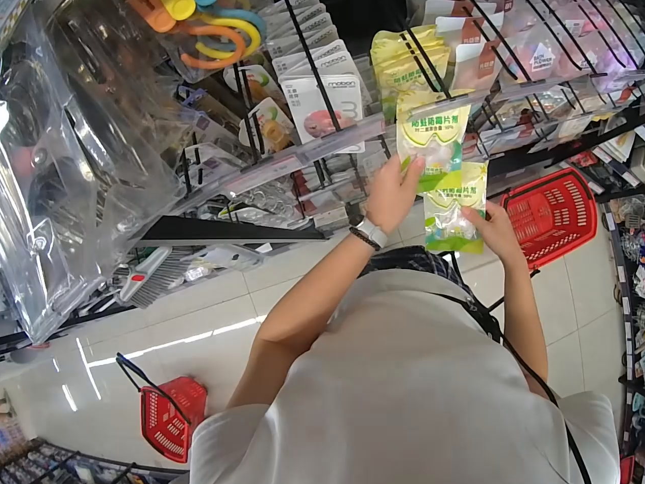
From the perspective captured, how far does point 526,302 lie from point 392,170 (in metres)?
0.292

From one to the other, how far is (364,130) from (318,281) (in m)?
0.196

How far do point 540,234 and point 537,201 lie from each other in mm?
183

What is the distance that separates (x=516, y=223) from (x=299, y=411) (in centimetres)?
150.4

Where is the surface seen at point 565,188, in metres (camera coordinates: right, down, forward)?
(1.113, -0.255, 1.111)

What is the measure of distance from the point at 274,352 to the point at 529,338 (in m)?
0.372

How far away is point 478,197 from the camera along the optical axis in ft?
1.535

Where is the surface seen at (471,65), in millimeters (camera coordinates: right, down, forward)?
(211, -265, 370)

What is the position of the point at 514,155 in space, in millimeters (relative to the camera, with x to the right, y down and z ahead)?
(857, -403, 1182)

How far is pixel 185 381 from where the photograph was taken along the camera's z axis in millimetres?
1669

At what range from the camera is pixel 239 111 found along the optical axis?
1.671 feet

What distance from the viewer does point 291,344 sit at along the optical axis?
14.66 inches

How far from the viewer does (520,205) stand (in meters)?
1.345

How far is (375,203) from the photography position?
1.348 ft

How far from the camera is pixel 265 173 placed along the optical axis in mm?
360

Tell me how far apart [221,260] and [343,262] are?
0.650 m

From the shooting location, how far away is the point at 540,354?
0.370 meters

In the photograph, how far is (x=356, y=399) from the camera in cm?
21.7
